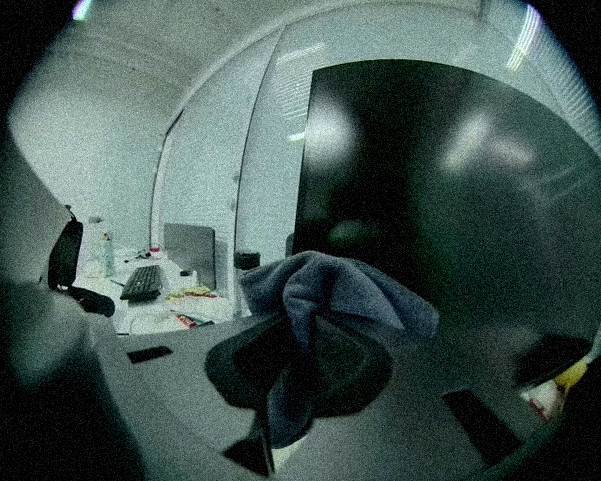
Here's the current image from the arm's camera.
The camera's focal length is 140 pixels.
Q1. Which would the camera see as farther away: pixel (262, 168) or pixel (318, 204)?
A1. Pixel (262, 168).

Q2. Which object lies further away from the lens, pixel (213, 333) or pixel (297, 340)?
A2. Pixel (297, 340).

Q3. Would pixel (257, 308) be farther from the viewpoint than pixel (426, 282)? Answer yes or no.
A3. Yes.

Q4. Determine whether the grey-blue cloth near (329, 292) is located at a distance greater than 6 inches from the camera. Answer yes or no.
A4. No.

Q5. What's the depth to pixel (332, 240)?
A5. 4.1 inches.

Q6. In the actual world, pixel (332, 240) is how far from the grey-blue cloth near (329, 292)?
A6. 1.5 inches.

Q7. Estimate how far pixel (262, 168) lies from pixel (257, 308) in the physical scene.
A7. 16.1 inches.

